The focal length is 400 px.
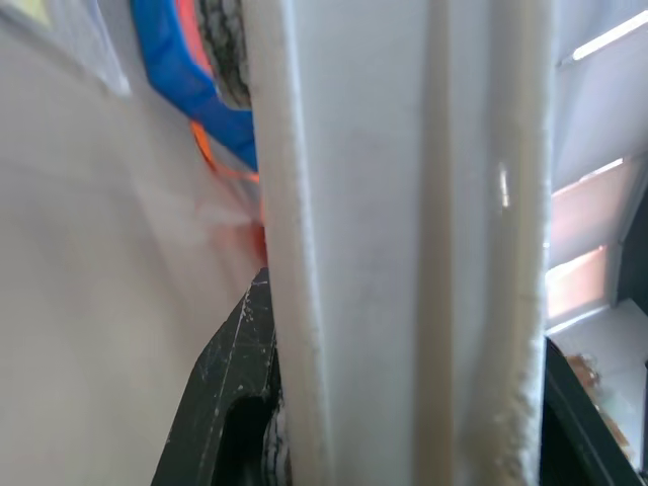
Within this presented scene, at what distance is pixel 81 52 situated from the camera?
375 mm

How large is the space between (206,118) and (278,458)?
563 millimetres

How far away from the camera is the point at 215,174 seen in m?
0.539

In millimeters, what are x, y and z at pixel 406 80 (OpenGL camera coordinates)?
(12, 24, -58)

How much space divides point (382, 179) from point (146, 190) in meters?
0.351

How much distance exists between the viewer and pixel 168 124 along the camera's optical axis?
47.9 cm

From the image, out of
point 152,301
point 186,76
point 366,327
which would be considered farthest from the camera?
point 186,76

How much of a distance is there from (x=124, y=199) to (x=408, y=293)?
1.061 ft

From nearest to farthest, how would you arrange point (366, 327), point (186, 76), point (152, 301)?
point (366, 327) → point (152, 301) → point (186, 76)

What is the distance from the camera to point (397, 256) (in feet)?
0.196

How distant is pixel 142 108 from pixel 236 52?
43.1cm

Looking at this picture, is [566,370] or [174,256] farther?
[174,256]

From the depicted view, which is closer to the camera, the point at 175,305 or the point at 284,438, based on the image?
the point at 284,438

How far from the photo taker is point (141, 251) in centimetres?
31.4

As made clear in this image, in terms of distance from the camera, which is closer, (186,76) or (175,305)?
(175,305)

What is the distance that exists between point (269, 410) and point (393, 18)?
0.061m

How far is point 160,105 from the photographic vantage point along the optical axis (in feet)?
1.589

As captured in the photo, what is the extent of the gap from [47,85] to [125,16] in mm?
273

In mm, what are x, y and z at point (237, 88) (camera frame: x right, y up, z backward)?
(-14, 26, -66)

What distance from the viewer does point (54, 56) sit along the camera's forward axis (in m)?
0.335

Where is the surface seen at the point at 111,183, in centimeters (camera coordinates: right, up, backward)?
(-17.3, 5.0, -32.3)

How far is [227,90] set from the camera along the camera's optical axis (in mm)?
67

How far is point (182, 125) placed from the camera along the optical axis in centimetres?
51.9
